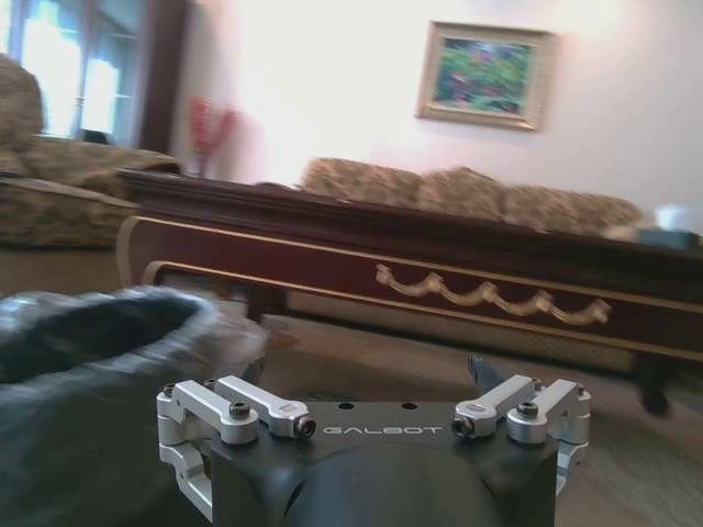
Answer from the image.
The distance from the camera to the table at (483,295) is 0.88 meters.
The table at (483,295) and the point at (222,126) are 2.75 meters apart.
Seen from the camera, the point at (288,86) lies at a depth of 3.11 meters.
